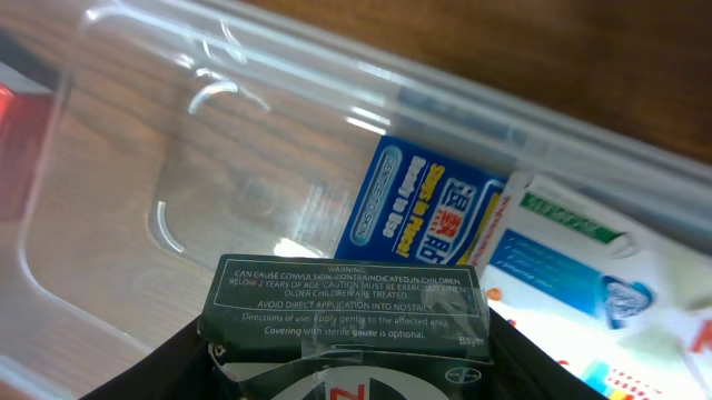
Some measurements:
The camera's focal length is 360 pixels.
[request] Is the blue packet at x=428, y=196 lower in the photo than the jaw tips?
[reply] no
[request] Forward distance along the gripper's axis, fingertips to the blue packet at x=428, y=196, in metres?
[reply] ~0.068 metres
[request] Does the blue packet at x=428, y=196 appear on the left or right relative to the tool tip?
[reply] right
